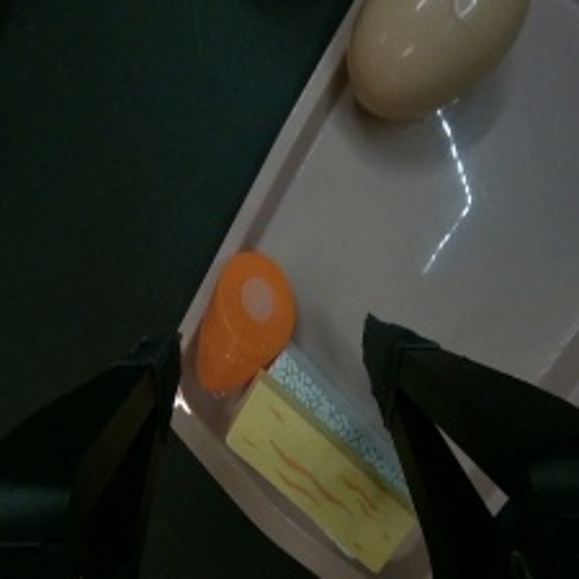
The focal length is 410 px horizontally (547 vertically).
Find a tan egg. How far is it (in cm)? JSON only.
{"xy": [438, 32], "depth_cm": 14.2}
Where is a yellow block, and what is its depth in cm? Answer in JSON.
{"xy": [325, 474], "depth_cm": 16.6}
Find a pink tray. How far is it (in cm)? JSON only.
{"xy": [474, 250], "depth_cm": 18.9}
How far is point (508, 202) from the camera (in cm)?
18.5
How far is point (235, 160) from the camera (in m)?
0.20
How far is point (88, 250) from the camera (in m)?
0.21
